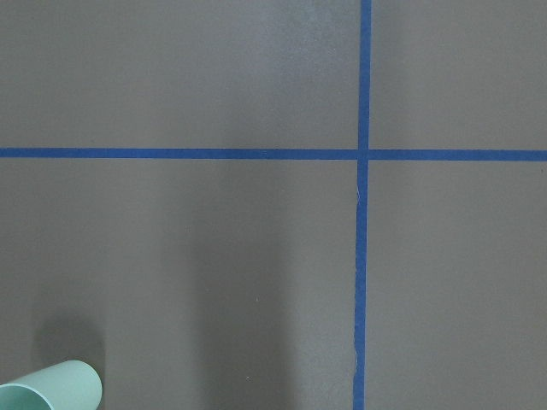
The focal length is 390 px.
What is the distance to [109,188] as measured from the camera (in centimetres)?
39.8

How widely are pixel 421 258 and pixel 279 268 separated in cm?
13.4

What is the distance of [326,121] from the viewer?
380mm

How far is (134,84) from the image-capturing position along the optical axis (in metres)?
0.399

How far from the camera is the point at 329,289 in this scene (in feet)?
1.230

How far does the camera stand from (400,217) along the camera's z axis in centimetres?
37.1

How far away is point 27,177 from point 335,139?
31.7 cm

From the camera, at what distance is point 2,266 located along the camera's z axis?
0.406 meters

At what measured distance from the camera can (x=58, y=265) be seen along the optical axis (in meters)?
0.400

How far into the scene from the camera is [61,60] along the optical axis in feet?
1.336

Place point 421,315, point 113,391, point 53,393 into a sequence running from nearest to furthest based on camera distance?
point 53,393, point 421,315, point 113,391

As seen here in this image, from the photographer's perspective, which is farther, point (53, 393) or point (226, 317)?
point (226, 317)

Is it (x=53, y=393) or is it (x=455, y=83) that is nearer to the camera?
(x=53, y=393)

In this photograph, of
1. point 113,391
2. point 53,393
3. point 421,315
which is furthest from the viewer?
point 113,391

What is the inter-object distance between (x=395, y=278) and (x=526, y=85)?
0.712ft

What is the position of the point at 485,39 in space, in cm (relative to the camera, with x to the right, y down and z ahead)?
(19.8, -15.4, 36.8)

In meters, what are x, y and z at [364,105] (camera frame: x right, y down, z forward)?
(0.087, -0.094, 0.377)

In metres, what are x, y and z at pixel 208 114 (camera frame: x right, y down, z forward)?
(-0.065, -0.088, 0.391)

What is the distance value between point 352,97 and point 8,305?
406 mm

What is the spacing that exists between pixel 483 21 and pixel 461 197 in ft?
0.548

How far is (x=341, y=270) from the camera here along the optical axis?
0.374 m

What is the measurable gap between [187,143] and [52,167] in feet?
0.472

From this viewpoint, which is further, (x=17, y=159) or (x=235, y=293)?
(x=17, y=159)
